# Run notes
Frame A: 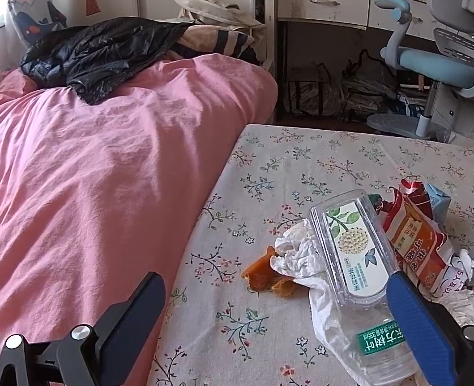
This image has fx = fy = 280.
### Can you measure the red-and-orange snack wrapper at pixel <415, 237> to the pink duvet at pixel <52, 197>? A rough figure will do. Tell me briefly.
About 38 centimetres apart.

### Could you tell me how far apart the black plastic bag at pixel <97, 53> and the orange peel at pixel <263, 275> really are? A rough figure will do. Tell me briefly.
Best guess: 81 centimetres.

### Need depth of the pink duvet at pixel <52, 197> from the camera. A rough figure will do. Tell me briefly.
Approximately 27 centimetres.

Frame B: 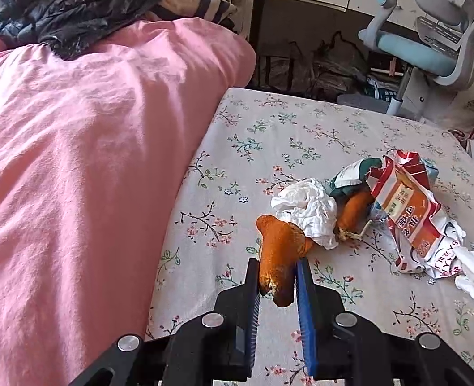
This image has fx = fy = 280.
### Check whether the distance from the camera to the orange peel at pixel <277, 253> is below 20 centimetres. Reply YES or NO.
YES

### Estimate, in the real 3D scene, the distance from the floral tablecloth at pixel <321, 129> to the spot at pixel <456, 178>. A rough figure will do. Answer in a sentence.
The distance is about 25 centimetres.

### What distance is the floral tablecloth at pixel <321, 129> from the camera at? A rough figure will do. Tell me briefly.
Approximately 41 centimetres.

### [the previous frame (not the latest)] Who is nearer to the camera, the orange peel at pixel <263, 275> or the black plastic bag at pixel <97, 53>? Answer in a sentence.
The orange peel sits closer.

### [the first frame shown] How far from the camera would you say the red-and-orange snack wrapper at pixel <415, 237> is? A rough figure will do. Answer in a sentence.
I'd say 21 centimetres.

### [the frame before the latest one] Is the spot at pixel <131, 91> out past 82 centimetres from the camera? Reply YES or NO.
NO

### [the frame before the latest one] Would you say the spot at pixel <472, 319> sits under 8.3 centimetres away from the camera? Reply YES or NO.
NO

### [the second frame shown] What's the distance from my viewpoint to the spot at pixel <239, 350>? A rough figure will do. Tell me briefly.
7 centimetres, roughly.

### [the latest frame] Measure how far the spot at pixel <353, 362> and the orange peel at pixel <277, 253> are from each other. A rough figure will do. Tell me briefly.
Roughly 6 centimetres.

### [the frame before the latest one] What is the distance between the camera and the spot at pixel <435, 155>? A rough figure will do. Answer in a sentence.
I'd estimate 41 centimetres.

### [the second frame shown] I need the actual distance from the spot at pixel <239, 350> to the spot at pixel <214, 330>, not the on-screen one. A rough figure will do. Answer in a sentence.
My estimate is 1 centimetre.

